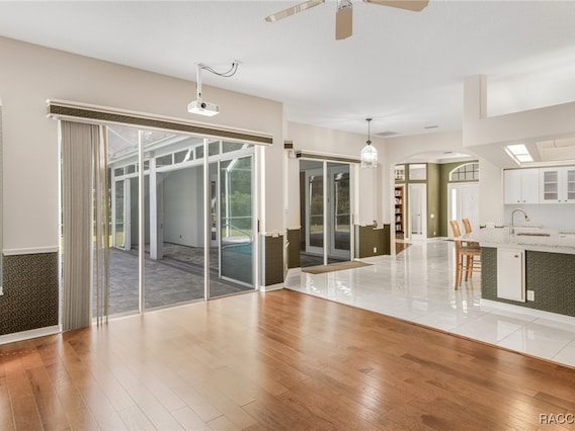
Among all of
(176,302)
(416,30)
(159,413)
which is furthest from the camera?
(176,302)

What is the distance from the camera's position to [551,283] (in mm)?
4145

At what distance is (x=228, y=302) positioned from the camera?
17.0ft

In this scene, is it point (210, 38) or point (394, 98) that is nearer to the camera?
point (210, 38)

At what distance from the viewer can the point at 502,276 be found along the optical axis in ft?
15.0

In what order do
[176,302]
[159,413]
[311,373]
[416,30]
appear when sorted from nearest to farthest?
[159,413]
[311,373]
[416,30]
[176,302]

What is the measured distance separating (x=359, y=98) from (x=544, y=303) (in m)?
3.88

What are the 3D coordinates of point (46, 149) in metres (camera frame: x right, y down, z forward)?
(-2.62, -0.72, 3.88)

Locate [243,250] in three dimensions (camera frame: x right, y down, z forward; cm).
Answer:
(-74, 59, 603)

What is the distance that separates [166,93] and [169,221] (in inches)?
73.1

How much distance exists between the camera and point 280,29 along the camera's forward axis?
351cm

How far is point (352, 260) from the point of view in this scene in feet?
28.4

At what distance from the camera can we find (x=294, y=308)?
15.9ft

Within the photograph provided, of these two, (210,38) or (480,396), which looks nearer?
(480,396)

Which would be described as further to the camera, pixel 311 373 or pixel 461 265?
pixel 461 265

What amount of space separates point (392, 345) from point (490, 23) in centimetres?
324

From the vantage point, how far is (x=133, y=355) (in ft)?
10.9

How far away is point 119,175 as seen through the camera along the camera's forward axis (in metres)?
4.55

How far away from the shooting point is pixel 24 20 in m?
3.34

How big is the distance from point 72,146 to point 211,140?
1.86 m

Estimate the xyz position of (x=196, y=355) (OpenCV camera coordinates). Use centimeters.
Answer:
(-84, 130, 331)

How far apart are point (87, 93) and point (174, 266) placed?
9.95 ft

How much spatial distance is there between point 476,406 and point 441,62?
375 cm
